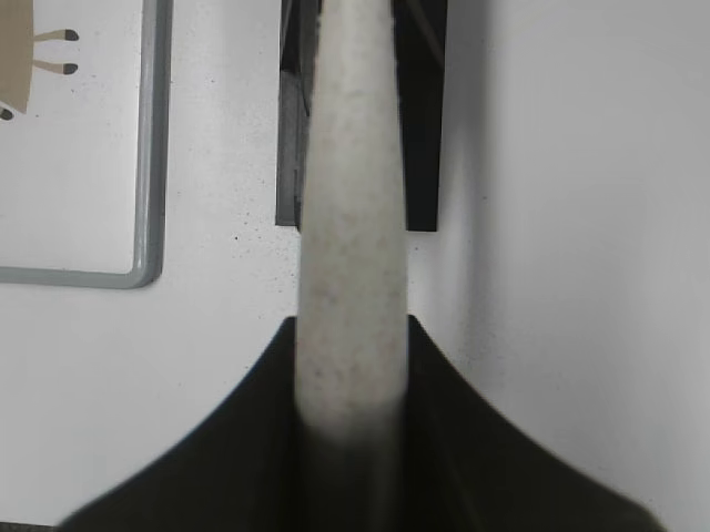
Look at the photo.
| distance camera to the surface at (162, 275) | 27.3 cm |
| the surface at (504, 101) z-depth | 25.9 cm |
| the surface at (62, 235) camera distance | 26.8 cm |
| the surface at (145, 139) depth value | 26.4 cm |
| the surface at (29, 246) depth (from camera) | 27.0 cm |
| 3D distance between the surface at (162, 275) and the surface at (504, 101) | 18.7 cm |
